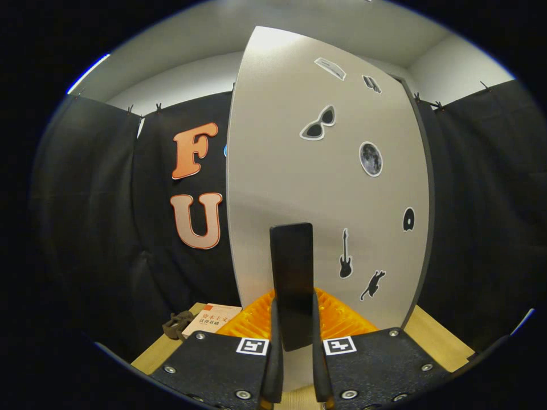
the surface at (x=138, y=211) range from camera = 86.7 cm
viewer distance to the surface at (x=446, y=200) = 65.2 cm
Distance (the surface at (x=201, y=197), the surface at (x=446, y=200)) = 123.5 cm
sensor-to-surface at (x=171, y=138) distance = 87.9 cm
measured distance the surface at (x=181, y=223) to the surface at (x=188, y=181) = 23.9 cm
spatial distance the surface at (x=171, y=138) to the surface at (x=435, y=109) = 154.9 cm
the surface at (x=201, y=197) depth = 83.8 cm
